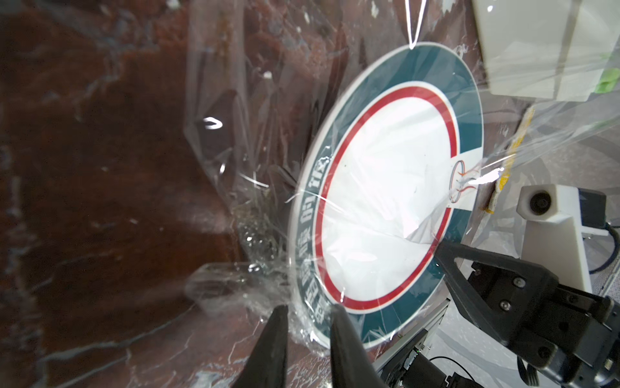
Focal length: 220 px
Looking through the camera, the spot at pixel column 377, row 320 is about 172 millimetres away.
When the spot at pixel column 421, row 286 and the spot at pixel column 119, row 185 are compared by camera distance, the farther is the spot at pixel column 421, row 286.
The estimated depth of the spot at pixel column 343, row 124 from the camera is 100 millimetres.
The distance between the lens and the spot at pixel column 130, row 375 is 80 millimetres.
Straight-line distance, the spot at pixel column 130, row 375 to the spot at pixel column 213, row 197: 69 millimetres.
The range from the camera to the spot at pixel column 276, row 134 is 88 millimetres.
